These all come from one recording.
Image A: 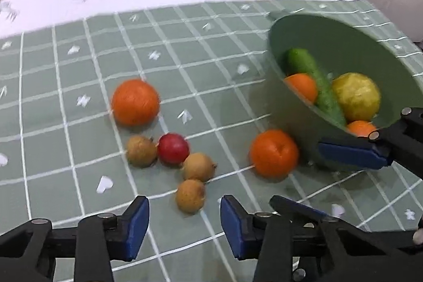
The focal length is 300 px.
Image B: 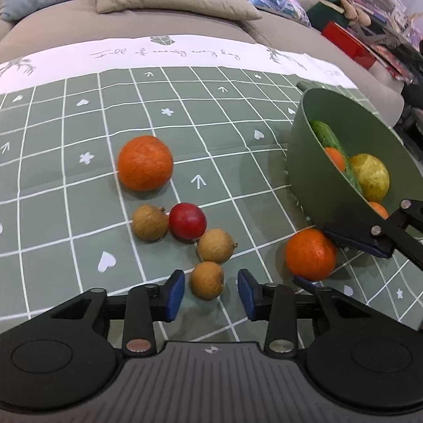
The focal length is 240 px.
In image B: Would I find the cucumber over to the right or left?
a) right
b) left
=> a
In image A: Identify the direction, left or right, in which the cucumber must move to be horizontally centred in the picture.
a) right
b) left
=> b
